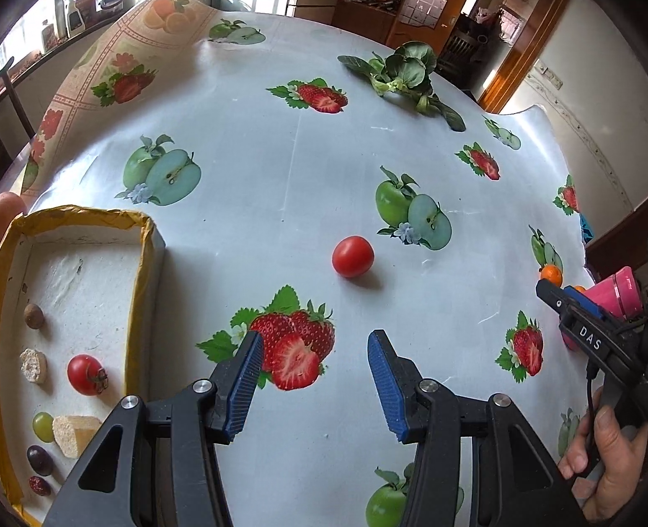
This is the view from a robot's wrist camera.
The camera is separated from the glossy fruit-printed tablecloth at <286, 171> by 8.7 inches.
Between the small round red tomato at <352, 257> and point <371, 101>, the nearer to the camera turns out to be the small round red tomato at <352, 257>.
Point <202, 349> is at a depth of 6.1 inches.
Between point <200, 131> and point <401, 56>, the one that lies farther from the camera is point <401, 56>.
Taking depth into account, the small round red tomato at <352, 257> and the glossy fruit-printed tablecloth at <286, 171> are 4.0 inches apart.
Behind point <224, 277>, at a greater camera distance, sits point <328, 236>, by 1.3 inches.
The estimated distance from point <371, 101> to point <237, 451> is 15.1 inches.
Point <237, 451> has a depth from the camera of 5.1 inches.
